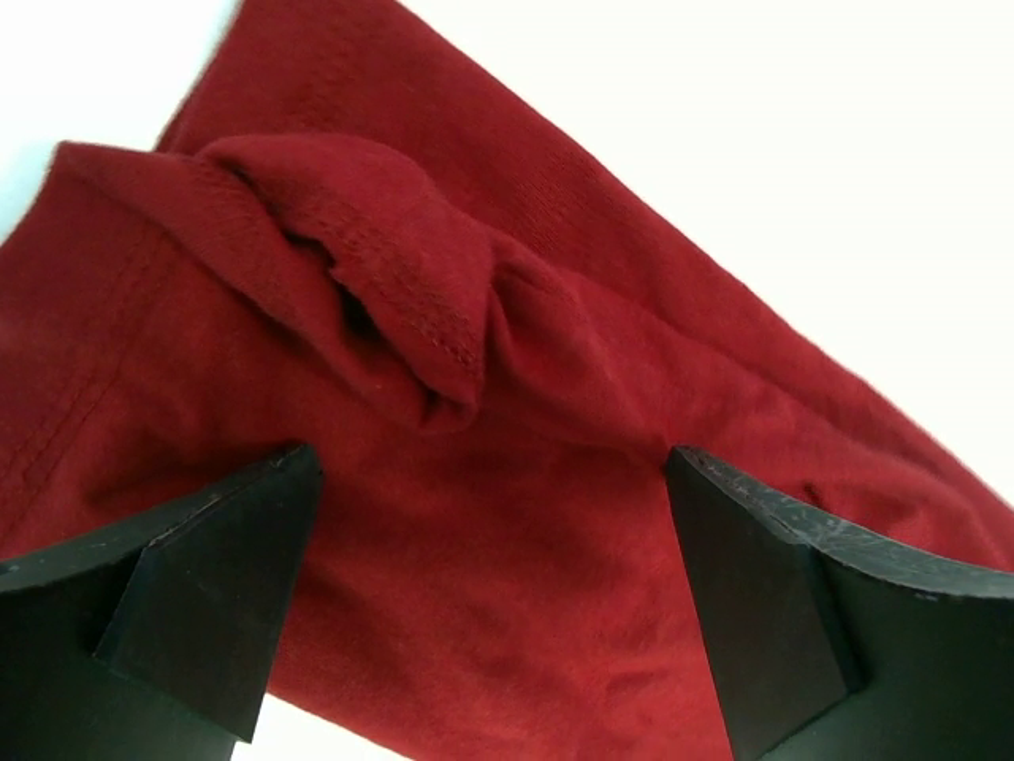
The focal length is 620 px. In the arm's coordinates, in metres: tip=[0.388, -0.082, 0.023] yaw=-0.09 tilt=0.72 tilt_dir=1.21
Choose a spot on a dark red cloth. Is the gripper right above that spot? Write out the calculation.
Dark red cloth: at (360, 260)
Going straight down, the gripper lands at: (487, 456)
Offset right in the image ~ -0.027 m
Offset up in the image ~ 0.047 m
Image right, in the arm's axes = (cos(yaw), sin(yaw)) = (cos(-0.09), sin(-0.09)) = (0.996, -0.090)
Image up, in the arm's axes = (-sin(yaw), cos(yaw)) = (0.090, 0.996)
Move = offset right * image right + offset up * image up = -0.027 * (0.996, -0.090) + 0.047 * (0.090, 0.996) = (-0.023, 0.049) m
Target = tip + move = (0.388, -0.082) + (-0.023, 0.049) = (0.365, -0.033) m
Length of the move = sqrt((-0.023)**2 + 0.049**2) = 0.054 m
Lined up (within 0.02 m)? 0.054 >= 0.02, so no
